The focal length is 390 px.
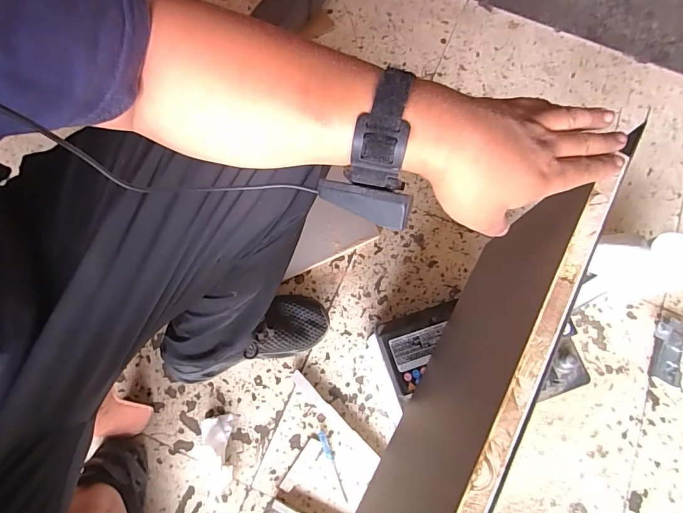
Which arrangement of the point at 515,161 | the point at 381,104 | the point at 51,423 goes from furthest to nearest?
the point at 51,423 > the point at 515,161 > the point at 381,104

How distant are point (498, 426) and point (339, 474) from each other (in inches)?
18.13

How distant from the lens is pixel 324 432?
66.0 centimetres

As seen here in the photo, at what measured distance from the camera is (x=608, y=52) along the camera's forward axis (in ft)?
3.023

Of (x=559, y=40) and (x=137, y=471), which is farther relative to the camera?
(x=559, y=40)

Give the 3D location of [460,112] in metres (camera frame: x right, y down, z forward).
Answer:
(0.077, -0.093, 0.255)

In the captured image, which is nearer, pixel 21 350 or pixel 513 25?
pixel 21 350

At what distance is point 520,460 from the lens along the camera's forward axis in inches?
26.10

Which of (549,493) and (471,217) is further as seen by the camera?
(549,493)

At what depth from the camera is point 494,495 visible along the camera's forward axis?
0.258 meters

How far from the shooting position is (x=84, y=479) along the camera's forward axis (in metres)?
0.523

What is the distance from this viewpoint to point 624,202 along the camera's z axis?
0.819 metres

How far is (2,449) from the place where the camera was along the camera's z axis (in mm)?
283

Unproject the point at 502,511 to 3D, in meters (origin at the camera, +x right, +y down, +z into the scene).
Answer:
(0.262, 0.415, 0.632)

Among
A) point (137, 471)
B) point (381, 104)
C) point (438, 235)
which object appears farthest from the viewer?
point (438, 235)

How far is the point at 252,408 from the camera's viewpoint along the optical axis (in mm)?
668

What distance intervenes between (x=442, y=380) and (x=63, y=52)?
0.506 metres

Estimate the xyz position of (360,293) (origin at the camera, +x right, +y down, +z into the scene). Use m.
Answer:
(0.036, 0.070, 0.740)

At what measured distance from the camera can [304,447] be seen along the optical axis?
25.71 inches

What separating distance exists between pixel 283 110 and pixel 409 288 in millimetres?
540

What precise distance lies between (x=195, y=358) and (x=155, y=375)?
156 millimetres

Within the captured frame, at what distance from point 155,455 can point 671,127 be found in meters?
1.215

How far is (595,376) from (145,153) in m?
0.793
